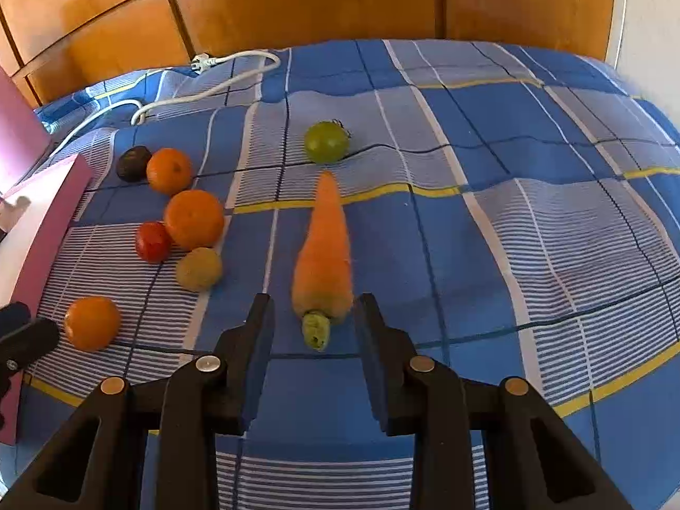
Q1. Which sideways nudge to the dark fruit near (130, 168) is the risky one with the carrot near (322, 281) nearby, left or right from the camera's view?
A1. right

Q2. Consider two statements: the carrot near (322, 281) is to the right of the dark fruit near (130, 168), and the carrot near (322, 281) is to the left of the dark fruit near (130, 168). Which statement fails, the first claim or the second claim?
A2. the second claim

